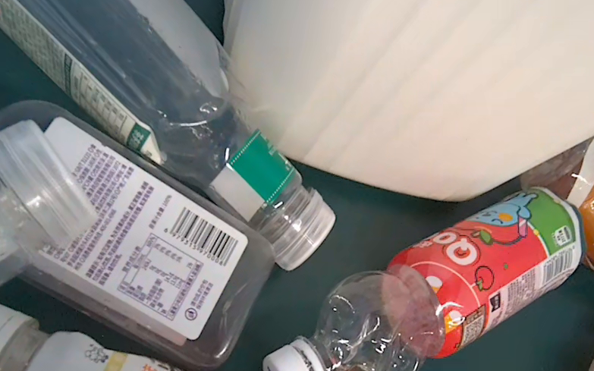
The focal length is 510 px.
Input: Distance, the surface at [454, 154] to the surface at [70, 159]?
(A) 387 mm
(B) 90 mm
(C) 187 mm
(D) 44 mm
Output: (C)
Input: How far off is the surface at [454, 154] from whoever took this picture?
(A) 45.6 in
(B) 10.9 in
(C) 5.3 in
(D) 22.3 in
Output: (B)
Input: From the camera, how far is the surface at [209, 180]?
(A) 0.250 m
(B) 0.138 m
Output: (A)
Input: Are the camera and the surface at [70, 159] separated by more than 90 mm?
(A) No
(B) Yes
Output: (B)
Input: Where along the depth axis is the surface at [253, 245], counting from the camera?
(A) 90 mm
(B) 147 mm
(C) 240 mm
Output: (C)
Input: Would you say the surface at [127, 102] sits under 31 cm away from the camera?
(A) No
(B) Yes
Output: (B)
